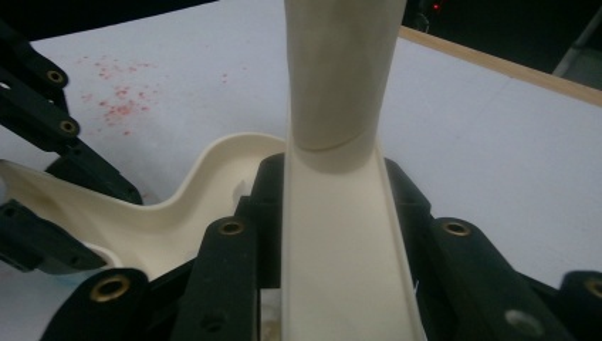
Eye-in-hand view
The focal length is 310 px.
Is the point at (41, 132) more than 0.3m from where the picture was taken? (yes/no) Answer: No
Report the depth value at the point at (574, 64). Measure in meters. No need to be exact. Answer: 1.26m, roughly.
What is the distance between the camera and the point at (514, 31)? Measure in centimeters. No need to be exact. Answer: I'd say 140cm.
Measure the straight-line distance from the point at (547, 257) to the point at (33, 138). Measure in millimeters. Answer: I'd say 264mm.
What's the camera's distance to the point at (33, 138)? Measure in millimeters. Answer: 132mm, roughly.
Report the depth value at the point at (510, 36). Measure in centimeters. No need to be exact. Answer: Roughly 142cm from the viewpoint.
